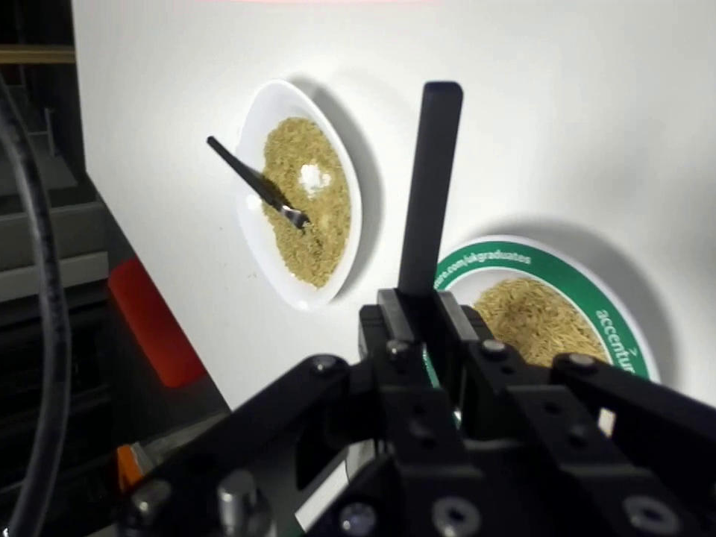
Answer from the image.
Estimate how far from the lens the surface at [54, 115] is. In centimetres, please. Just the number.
486.5

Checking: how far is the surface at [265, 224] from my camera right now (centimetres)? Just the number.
58.4

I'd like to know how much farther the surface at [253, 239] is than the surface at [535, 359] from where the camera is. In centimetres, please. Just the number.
24.5

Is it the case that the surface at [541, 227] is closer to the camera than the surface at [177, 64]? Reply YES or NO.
YES.

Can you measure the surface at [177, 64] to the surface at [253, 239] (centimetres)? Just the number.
32.4

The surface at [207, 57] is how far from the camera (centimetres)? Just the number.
64.5

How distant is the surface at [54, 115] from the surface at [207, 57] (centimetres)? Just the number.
523.7

